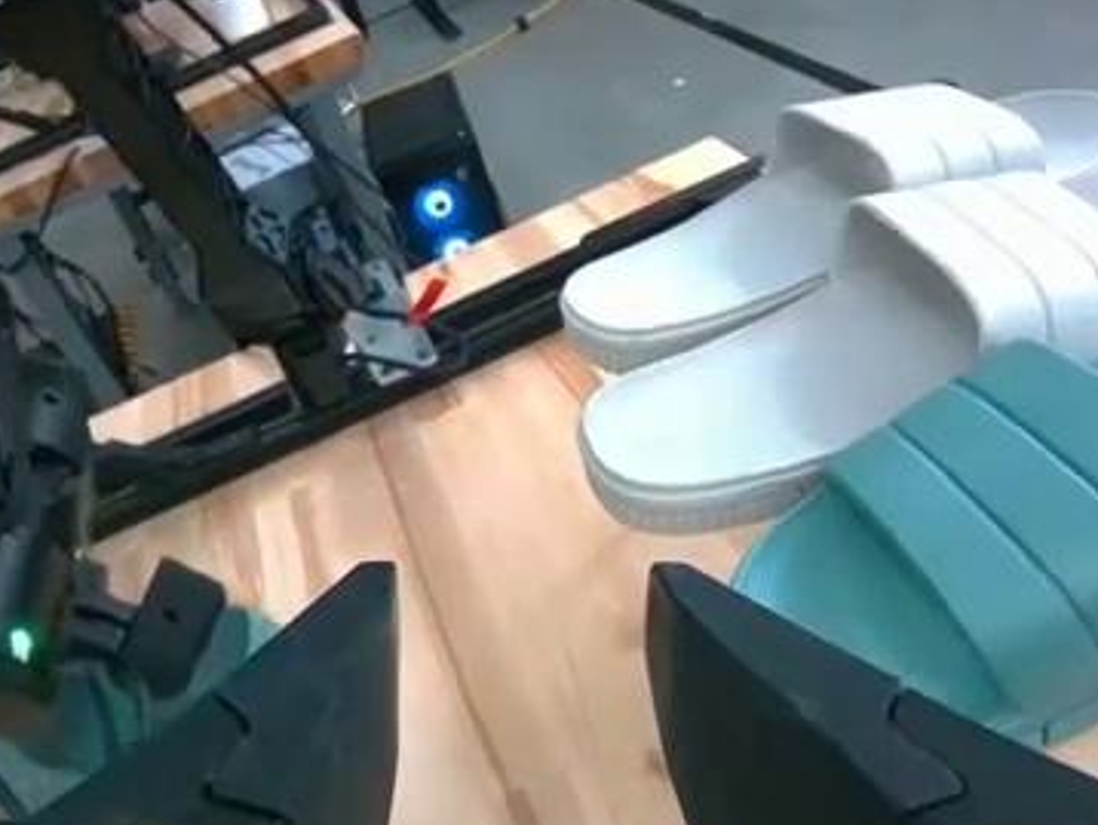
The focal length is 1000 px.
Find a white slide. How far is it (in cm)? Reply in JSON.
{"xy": [740, 259], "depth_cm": 44.4}
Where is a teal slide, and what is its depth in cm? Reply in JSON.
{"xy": [1087, 516], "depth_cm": 25.2}
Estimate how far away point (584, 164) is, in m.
2.865
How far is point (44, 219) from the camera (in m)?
1.628
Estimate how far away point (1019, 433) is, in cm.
27.7
